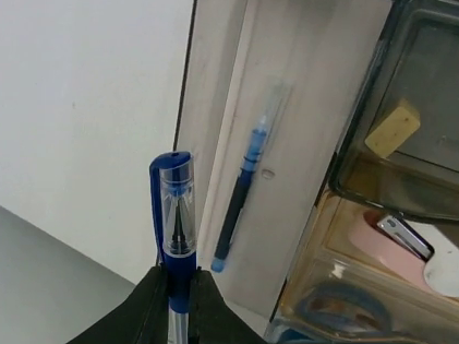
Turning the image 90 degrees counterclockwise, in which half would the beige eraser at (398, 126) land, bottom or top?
Top
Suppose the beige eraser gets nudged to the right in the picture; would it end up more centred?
No
